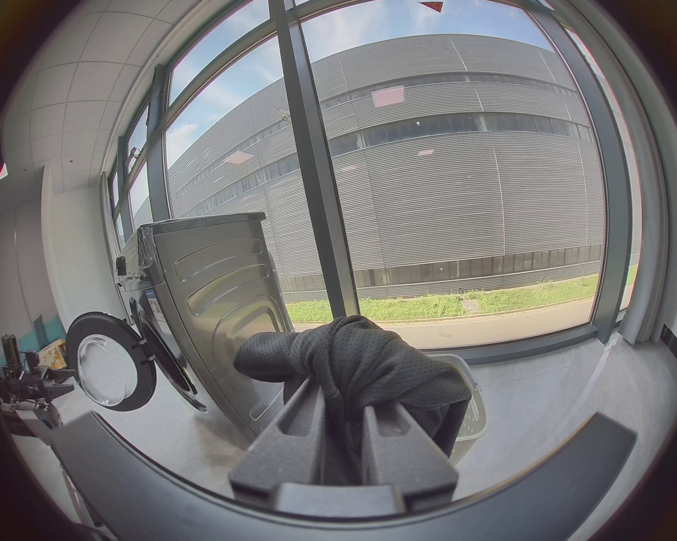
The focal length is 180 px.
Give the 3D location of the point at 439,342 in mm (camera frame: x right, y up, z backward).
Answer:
(510, -363, -814)

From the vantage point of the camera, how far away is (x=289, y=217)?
849 millimetres

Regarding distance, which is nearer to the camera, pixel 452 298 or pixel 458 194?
pixel 458 194

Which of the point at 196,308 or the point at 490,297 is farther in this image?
the point at 490,297

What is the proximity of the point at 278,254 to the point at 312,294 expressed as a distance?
278 millimetres

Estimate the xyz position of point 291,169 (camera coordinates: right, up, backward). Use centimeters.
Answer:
(-22.0, 47.6, -78.1)

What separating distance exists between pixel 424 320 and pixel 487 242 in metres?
0.45

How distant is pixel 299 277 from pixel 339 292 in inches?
11.54

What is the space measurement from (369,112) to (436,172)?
0.37 m

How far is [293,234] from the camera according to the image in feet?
2.85

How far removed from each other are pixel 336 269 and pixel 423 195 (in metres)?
0.45

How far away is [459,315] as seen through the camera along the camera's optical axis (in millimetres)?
743

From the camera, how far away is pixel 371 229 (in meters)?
0.75

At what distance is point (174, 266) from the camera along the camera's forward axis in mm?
310

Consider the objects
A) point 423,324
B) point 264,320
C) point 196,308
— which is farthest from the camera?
point 423,324

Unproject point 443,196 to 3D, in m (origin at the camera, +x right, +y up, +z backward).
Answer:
(0.409, 0.288, -0.623)

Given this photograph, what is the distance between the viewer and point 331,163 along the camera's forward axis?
700 mm

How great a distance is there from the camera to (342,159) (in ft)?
2.25

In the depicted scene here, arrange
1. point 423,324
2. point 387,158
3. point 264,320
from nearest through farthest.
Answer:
point 264,320 < point 387,158 < point 423,324

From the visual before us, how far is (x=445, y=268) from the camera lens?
0.70 m

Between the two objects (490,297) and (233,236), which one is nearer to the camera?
(233,236)

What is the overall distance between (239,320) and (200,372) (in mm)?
174

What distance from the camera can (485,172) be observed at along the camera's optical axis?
0.54 meters
